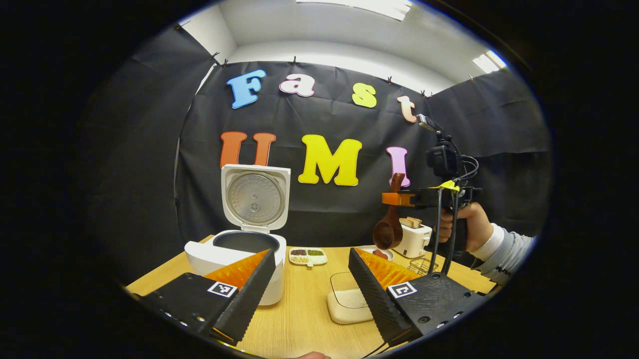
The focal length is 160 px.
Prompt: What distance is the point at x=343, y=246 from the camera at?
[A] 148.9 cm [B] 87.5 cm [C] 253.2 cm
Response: B

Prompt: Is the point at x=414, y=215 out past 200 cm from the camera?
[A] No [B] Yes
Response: A

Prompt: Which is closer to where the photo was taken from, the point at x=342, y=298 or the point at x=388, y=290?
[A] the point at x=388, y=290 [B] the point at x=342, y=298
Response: A

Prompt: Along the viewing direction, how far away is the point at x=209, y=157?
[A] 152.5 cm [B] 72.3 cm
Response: B

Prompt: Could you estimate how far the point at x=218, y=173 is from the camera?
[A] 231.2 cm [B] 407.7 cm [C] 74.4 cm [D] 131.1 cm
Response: C

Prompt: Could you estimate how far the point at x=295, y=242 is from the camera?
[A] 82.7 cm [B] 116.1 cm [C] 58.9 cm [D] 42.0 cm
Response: A

